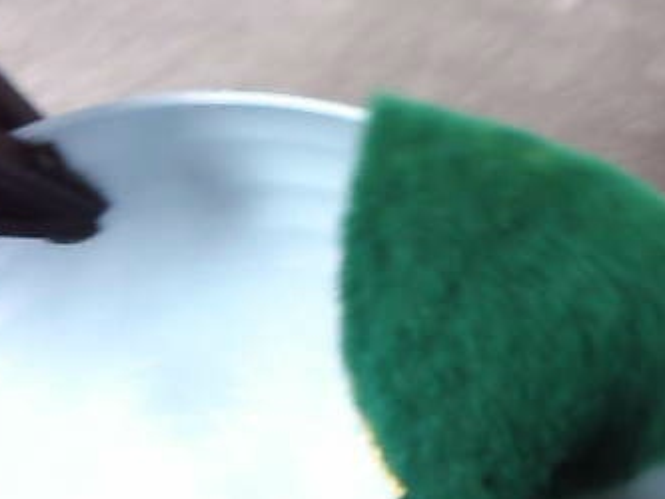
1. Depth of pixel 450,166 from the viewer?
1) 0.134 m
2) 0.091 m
1
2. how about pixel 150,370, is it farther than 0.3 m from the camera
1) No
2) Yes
1
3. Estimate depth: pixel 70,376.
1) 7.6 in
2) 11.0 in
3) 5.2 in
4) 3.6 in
1
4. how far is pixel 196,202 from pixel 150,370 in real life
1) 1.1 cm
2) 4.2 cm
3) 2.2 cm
2
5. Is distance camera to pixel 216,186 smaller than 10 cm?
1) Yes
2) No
2
